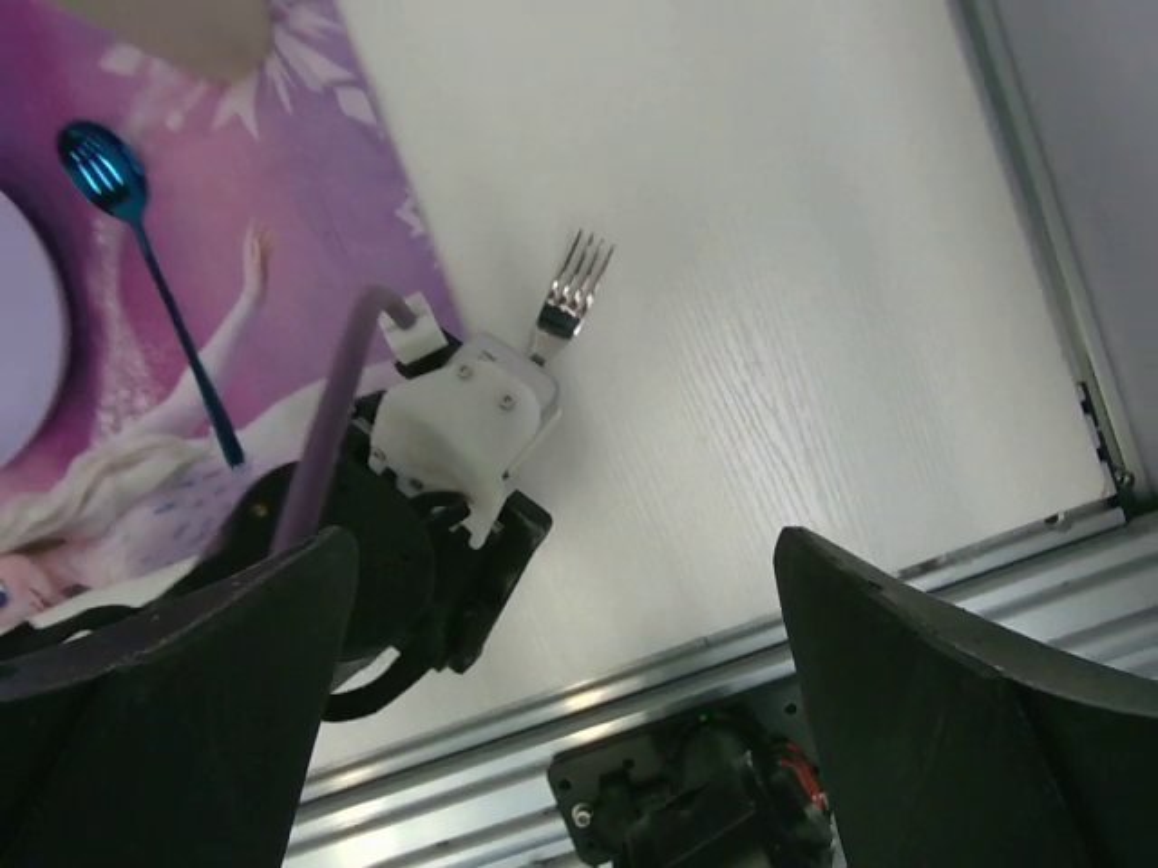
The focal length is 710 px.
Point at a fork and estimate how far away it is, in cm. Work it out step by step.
Pixel: (572, 290)
Endpoints: (548, 290), (588, 310)
Span in pixels = sqrt((588 - 548)^2 + (310 - 290)^2) = 45 px
Physical span ≈ 2.6 cm
Distance = focal length * physical span / span in pixels = 710 * 2.6 / 45 = 41.0 cm
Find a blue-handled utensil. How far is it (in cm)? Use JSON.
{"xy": [102, 167], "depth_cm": 39.1}
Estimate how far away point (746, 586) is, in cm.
41.5
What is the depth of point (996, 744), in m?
0.073
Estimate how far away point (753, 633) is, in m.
0.418
